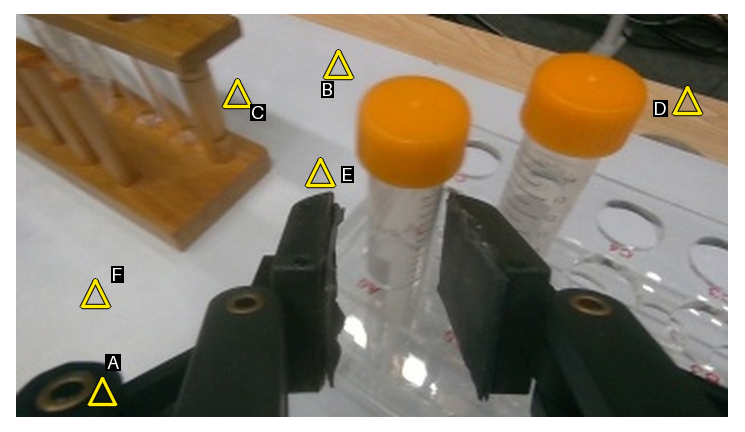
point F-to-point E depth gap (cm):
5.1
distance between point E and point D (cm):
26.3
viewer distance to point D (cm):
32.1
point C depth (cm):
29.1
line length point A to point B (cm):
28.8
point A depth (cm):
5.4
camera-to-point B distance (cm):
31.3
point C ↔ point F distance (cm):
15.5
